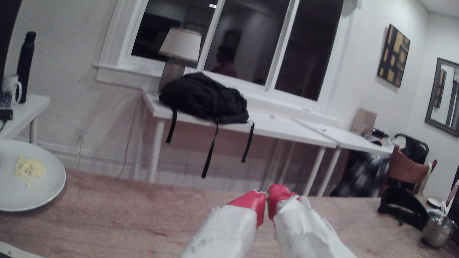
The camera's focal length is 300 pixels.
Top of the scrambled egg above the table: 3.3 cm
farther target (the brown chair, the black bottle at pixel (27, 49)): the brown chair
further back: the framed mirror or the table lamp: the framed mirror
